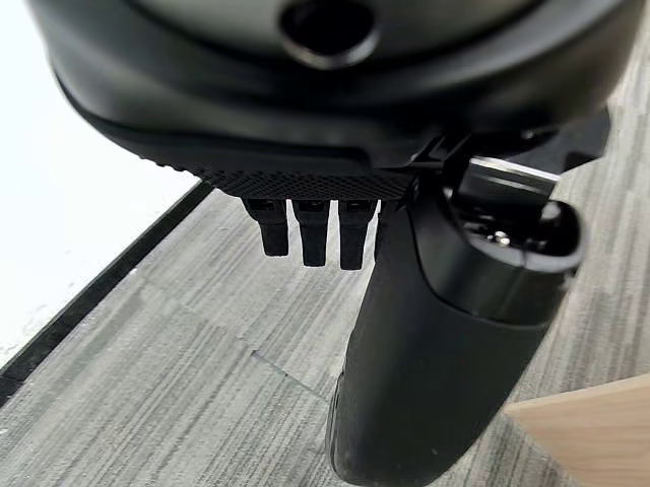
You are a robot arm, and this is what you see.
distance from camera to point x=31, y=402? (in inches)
20 in
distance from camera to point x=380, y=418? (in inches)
4 in
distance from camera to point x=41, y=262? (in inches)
22 in
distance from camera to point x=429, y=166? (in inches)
3 in
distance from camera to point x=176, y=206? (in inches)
27 in
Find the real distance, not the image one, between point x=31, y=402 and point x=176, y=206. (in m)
0.43 m
